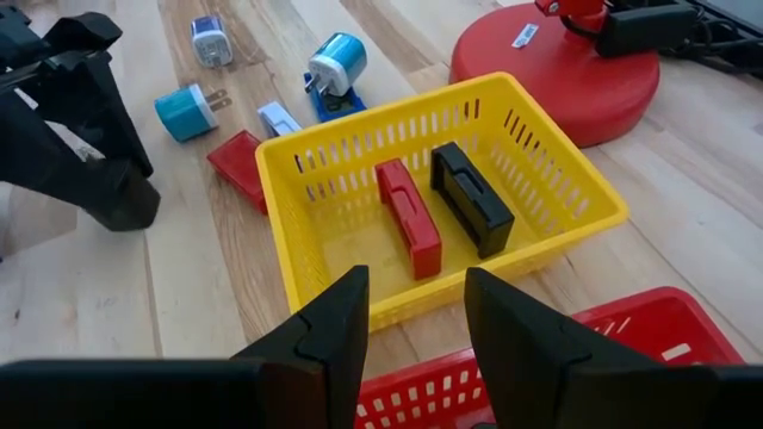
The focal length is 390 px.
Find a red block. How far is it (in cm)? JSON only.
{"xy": [408, 217], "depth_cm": 20.3}
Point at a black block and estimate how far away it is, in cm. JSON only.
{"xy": [471, 198], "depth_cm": 20.8}
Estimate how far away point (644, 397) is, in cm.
4.3
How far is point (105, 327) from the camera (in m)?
0.219
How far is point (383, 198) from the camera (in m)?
0.242
